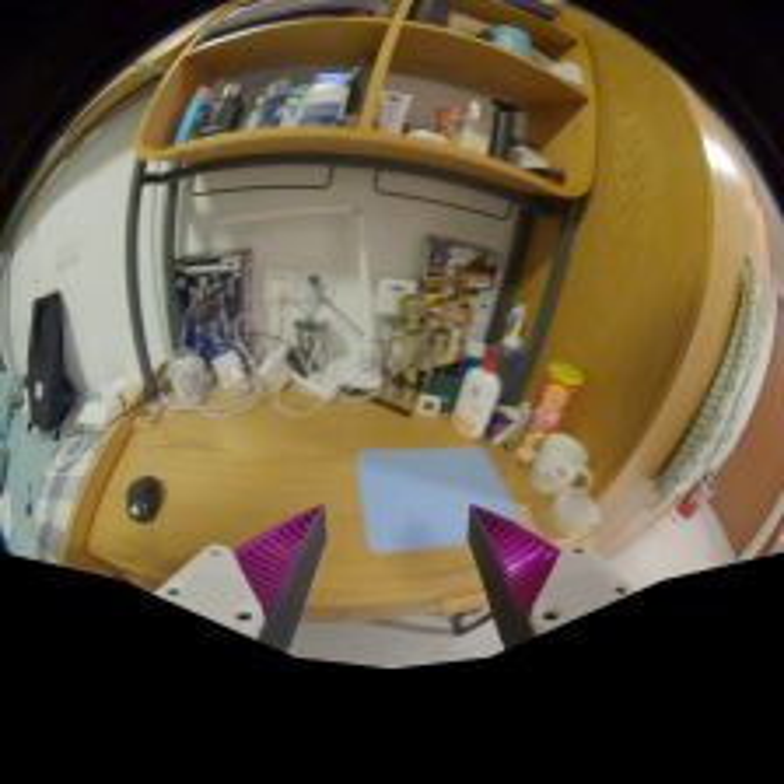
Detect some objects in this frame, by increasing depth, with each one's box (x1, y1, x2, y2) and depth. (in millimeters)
1. white mug: [532, 434, 592, 494], 480 mm
2. blue mat: [357, 448, 522, 553], 489 mm
3. red chip can: [514, 364, 584, 466], 522 mm
4. white bottle: [452, 346, 500, 438], 596 mm
5. white power adapter: [214, 350, 248, 388], 642 mm
6. white power adapter: [259, 346, 294, 392], 649 mm
7. white power adapter: [294, 374, 340, 399], 666 mm

